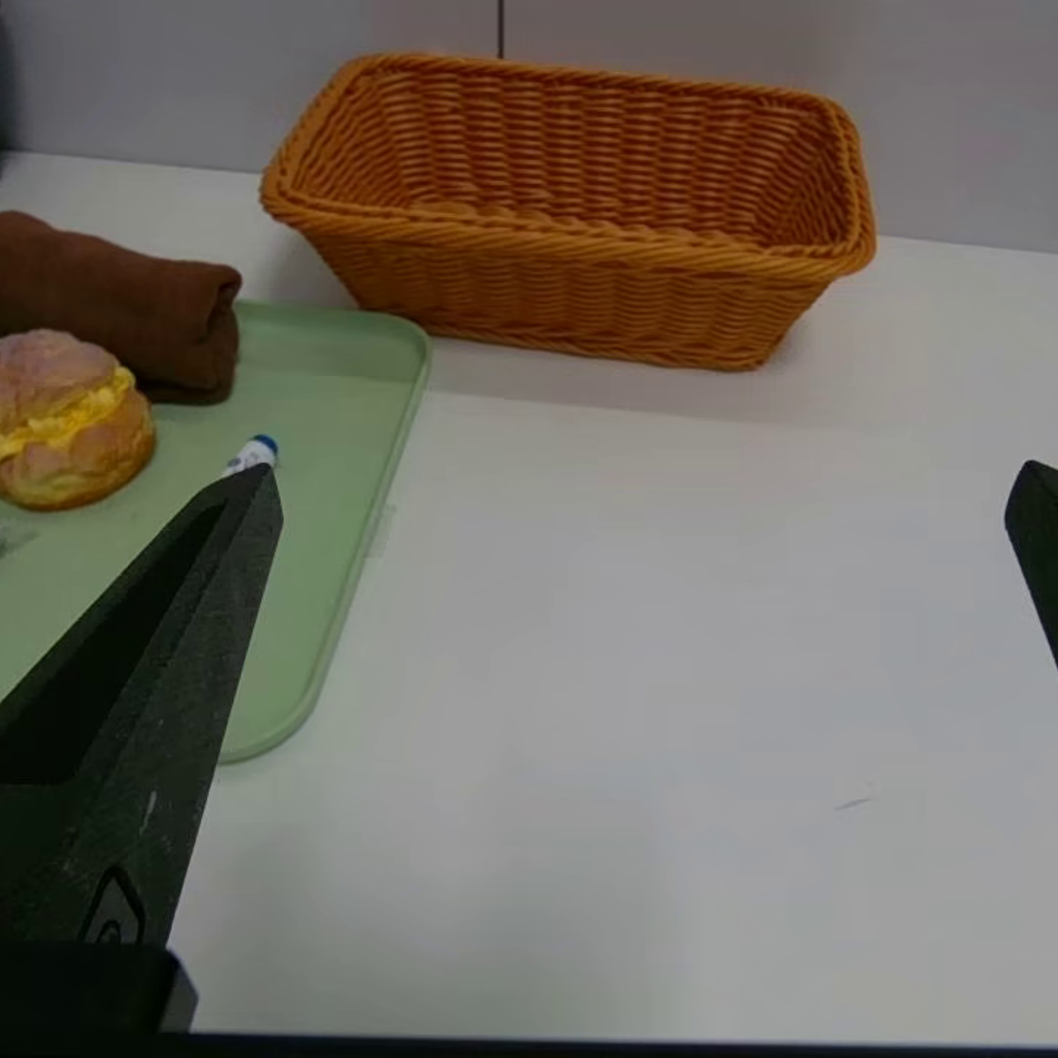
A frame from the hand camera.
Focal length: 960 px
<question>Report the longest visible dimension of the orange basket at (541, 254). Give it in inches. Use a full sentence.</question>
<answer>The length of the orange basket at (541, 254) is about 11.2 inches.</answer>
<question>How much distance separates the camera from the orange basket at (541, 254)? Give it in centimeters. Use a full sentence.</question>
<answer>The distance between the lens and the orange basket at (541, 254) is 42.8 centimeters.</answer>
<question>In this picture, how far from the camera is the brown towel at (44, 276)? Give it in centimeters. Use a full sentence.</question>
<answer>The distance from the camera to the brown towel at (44, 276) is 42.9 centimeters.</answer>
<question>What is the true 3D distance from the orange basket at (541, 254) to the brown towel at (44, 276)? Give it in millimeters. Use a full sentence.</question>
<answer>The vector from the orange basket at (541, 254) to the brown towel at (44, 276) has a length of 225 millimeters.</answer>
